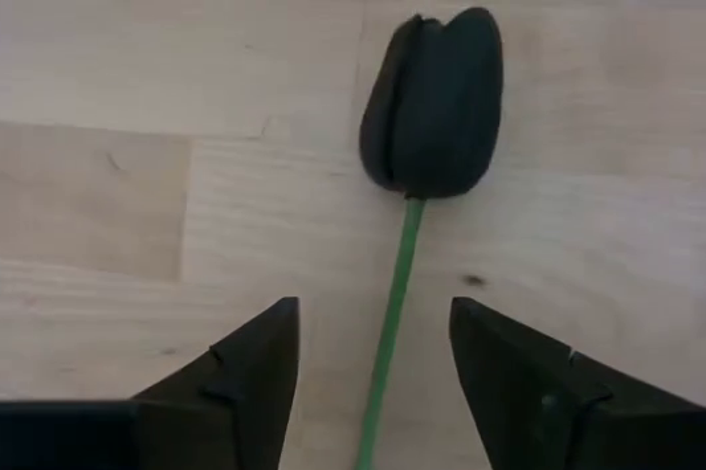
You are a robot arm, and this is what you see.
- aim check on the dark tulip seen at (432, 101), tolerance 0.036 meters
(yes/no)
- no
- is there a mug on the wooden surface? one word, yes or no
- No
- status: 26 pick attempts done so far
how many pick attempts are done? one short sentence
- 26 pick attempts are done so far.
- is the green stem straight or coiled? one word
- Straight
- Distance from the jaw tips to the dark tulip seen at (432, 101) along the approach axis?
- The dark tulip seen at (432, 101) is 0.016 meters ahead.
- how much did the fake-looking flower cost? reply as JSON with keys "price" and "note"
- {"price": null, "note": "can't tell the price from the photo"}
